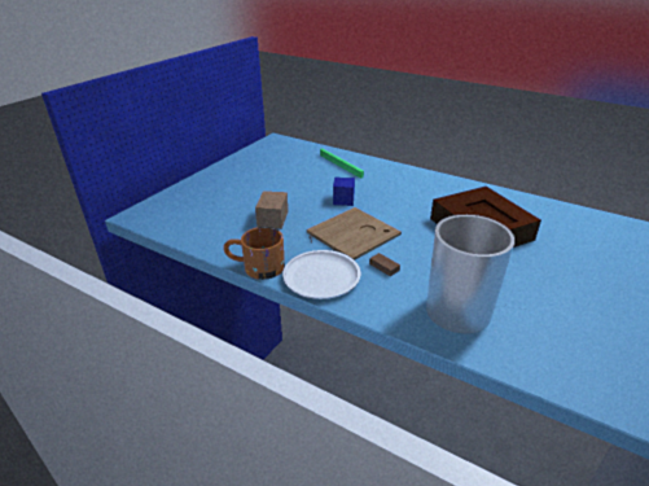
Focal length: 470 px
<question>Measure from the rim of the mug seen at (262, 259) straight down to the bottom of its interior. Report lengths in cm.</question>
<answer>6</answer>
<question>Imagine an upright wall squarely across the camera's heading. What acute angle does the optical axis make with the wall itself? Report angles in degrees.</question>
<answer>56</answer>
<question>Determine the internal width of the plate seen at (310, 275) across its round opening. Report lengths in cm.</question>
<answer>13</answer>
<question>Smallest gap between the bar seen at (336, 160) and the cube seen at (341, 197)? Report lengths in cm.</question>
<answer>9</answer>
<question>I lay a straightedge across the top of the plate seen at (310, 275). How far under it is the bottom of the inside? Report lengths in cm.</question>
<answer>1</answer>
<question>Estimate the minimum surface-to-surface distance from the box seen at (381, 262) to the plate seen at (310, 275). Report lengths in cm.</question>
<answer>3</answer>
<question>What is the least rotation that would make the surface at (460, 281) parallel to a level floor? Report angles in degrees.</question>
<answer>89</answer>
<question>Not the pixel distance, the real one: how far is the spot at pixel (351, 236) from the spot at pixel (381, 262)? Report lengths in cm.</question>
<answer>11</answer>
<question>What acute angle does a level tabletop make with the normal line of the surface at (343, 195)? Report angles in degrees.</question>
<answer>0</answer>
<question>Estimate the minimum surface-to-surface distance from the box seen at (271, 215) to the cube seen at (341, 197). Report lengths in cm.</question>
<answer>10</answer>
